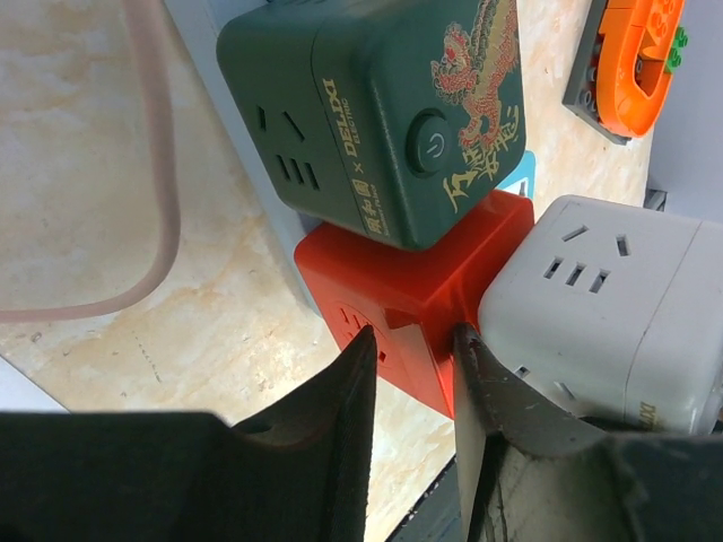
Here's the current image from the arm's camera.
* **less depth (the spot at pixel [340, 372] vs the spot at pixel [18, 365]):** The spot at pixel [340, 372].
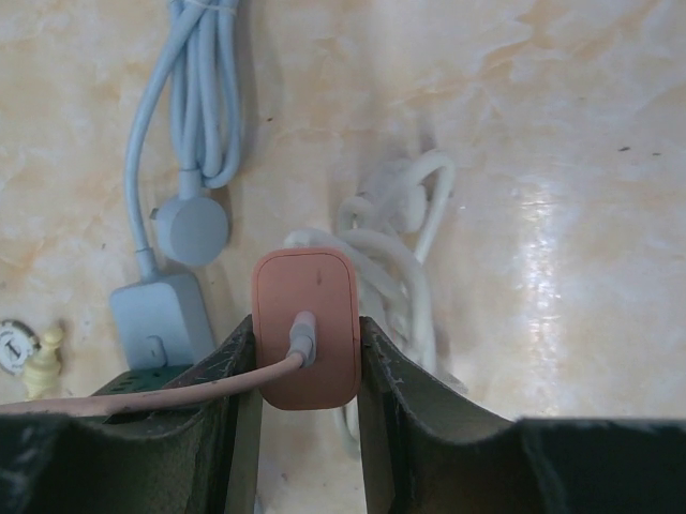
* **less depth (the spot at pixel [170, 115] vs the spot at pixel [632, 27]):** The spot at pixel [632, 27].
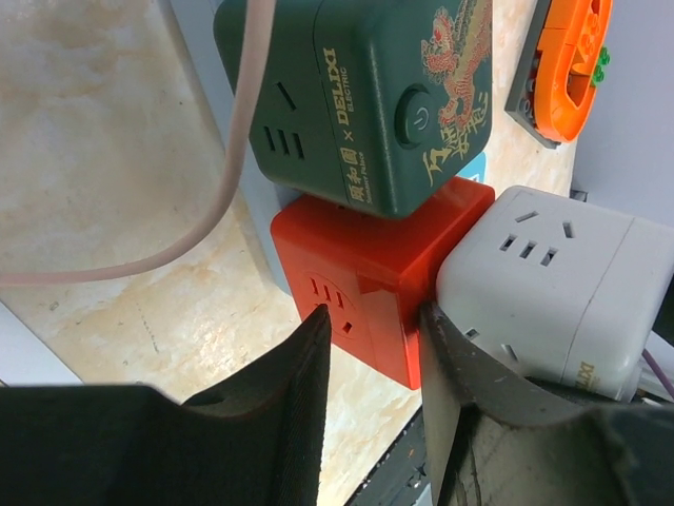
* **less depth (the spot at pixel [431, 124] vs the spot at pixel [282, 255]):** The spot at pixel [431, 124].
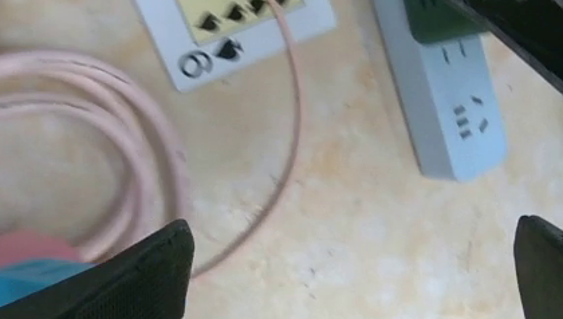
* **less depth (the spot at pixel [551, 8] vs the spot at pixel [311, 181]):** The spot at pixel [551, 8].
